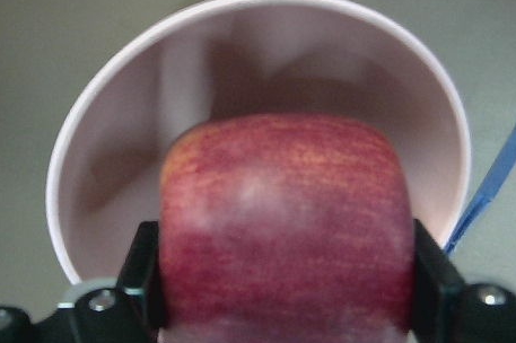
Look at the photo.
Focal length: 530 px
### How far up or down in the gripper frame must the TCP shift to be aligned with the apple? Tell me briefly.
Approximately 1.8 centimeters up.

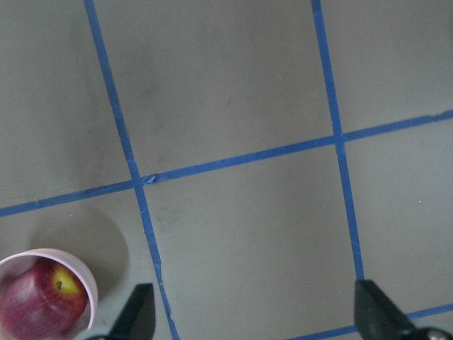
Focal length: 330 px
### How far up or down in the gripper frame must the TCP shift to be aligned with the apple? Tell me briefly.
Approximately 8.9 centimeters down.

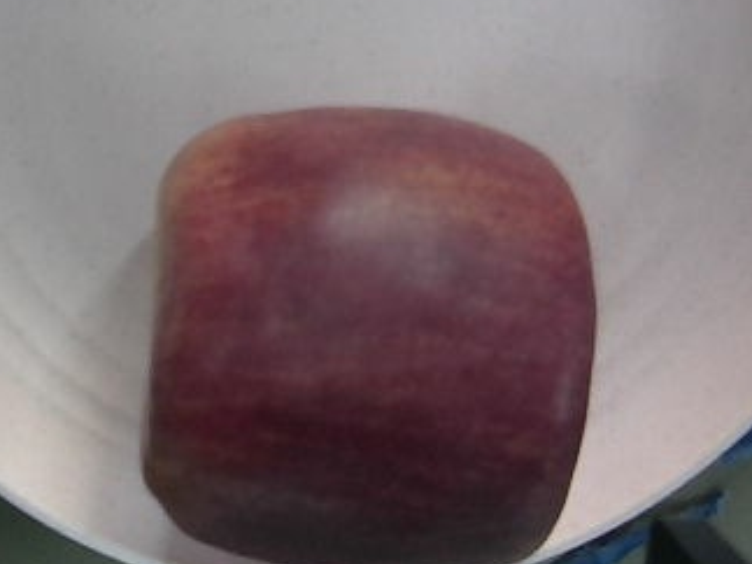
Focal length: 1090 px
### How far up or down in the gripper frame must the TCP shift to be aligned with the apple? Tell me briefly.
Approximately 3.6 centimeters up.

